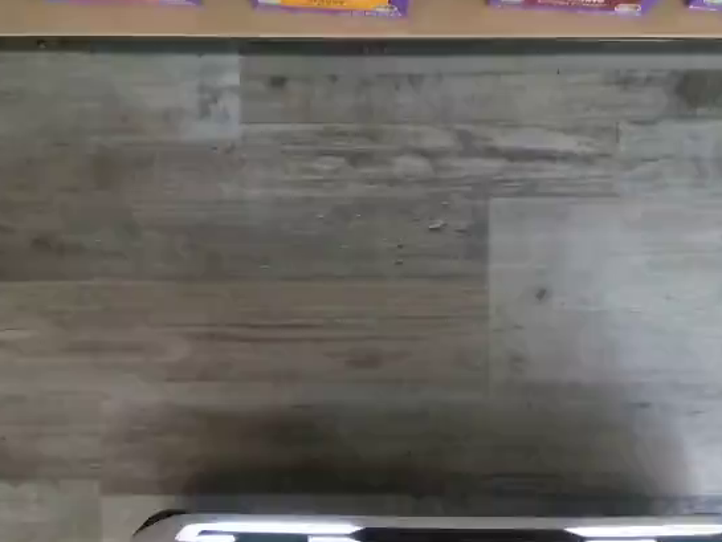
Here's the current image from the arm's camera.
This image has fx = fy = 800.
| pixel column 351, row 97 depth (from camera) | 80.1 cm |
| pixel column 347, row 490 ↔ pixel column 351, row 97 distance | 39.2 cm |
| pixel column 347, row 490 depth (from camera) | 79.3 cm |
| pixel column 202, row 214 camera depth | 80.1 cm |
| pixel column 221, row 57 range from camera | 80.4 cm |
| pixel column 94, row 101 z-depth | 80.6 cm |
